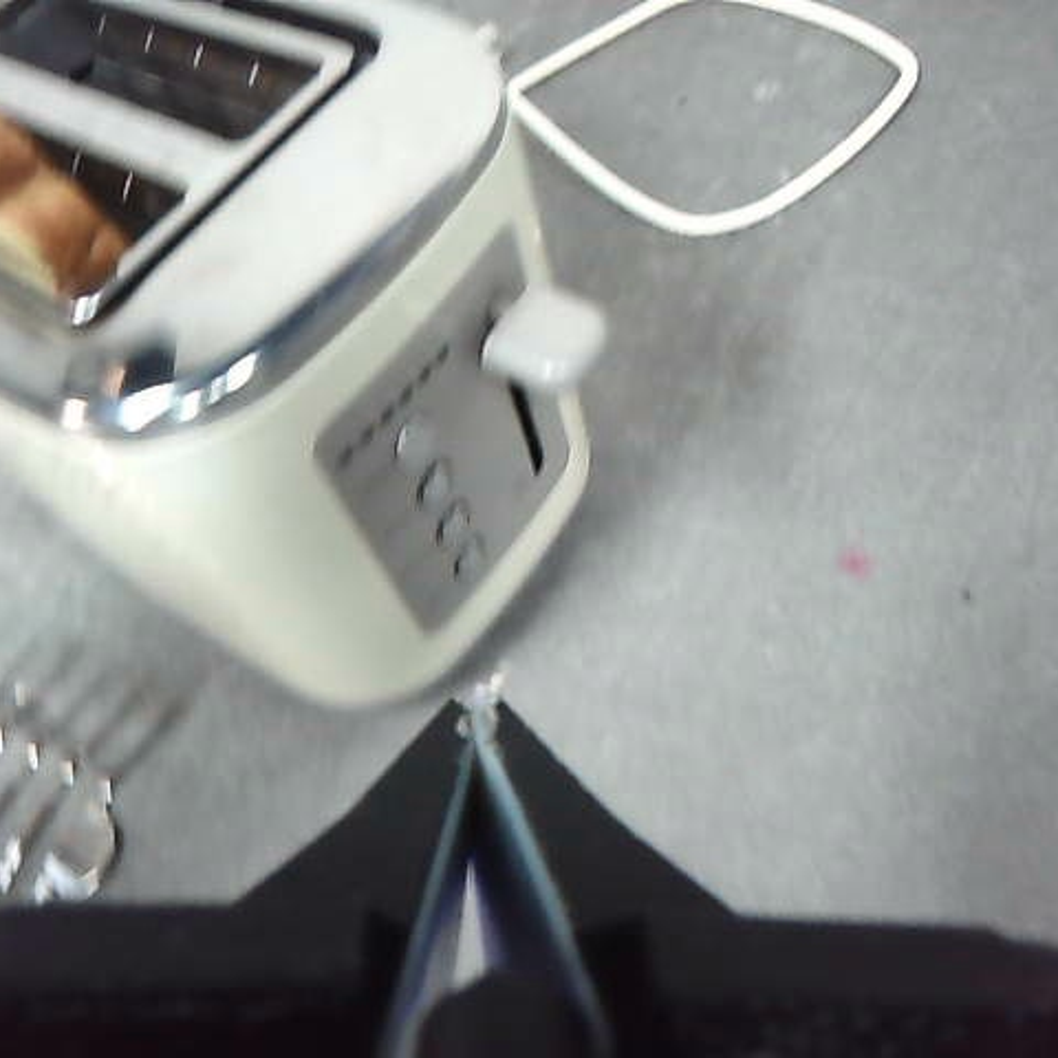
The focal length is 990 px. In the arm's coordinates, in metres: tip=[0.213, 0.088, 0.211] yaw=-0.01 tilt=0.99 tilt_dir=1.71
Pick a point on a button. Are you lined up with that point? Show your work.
Button: pixel (543, 338)
Going straight down, the gripper lands at: (634, 995)
Error right in the image ≈ -0.001 m
Error up in the image ≈ 0.132 m
Image right, in the arm's axes = (cos(yaw), sin(yaw)) = (cos(-0.01), sin(-0.01)) = (1.000, -0.010)
Image up, in the arm's axes = (-sin(yaw), cos(yaw)) = (0.010, 1.000)
Move = error right × image right + error up × image up = -0.001 × (1.000, -0.010) + 0.132 × (0.010, 1.000) = (0.000, 0.132) m
Target = tip + move = (0.213, 0.088) + (0.000, 0.132) = (0.213, 0.220) m
Length of the move = √(0.000² + 0.132²) = 0.132 m
Lined up (within 0.02 m)? 0.132 ≥ 0.02, so no
